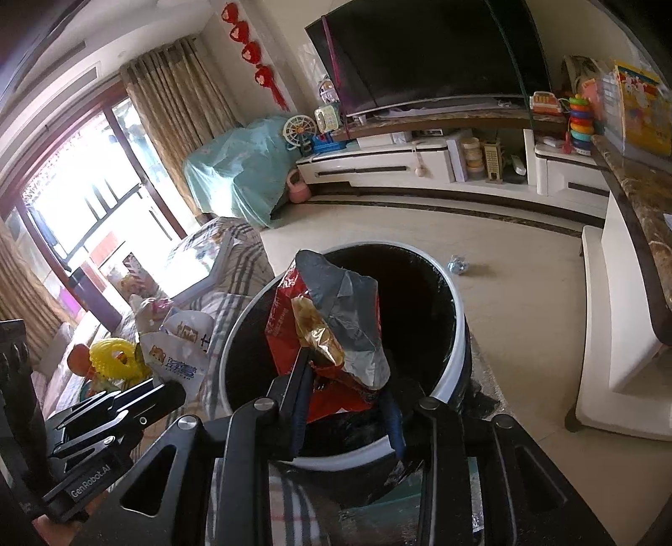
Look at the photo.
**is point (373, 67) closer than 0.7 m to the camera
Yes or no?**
No

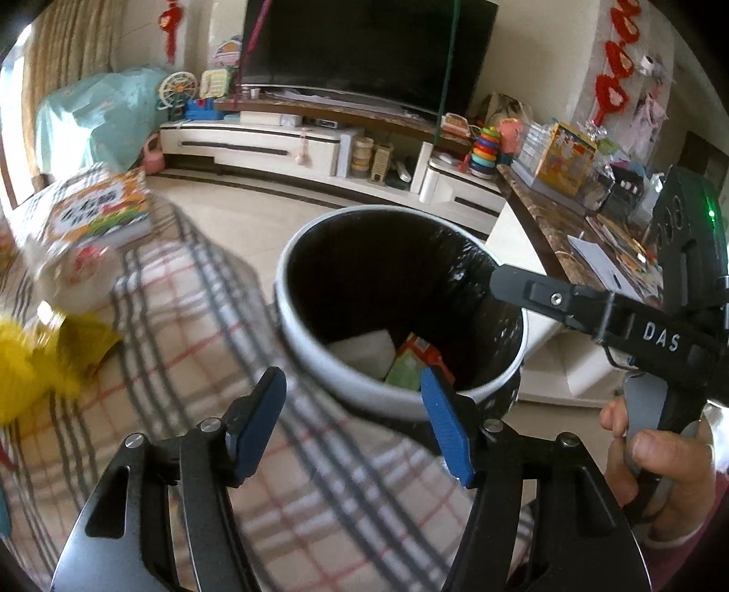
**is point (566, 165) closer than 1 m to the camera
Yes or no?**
Yes

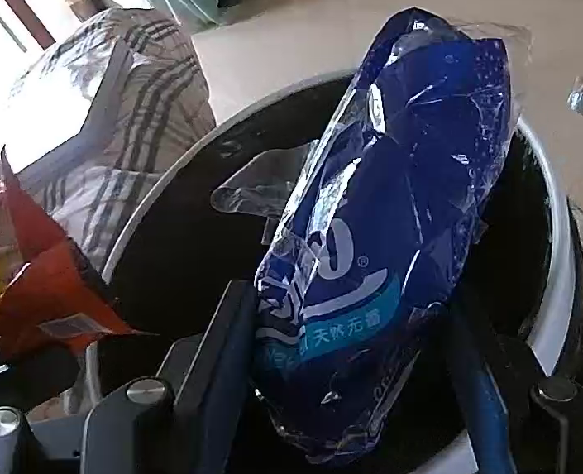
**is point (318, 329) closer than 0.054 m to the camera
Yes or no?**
No

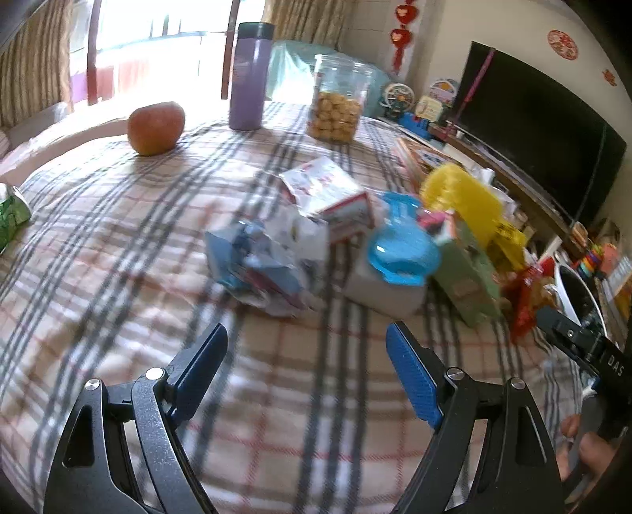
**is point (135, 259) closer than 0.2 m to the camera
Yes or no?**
Yes

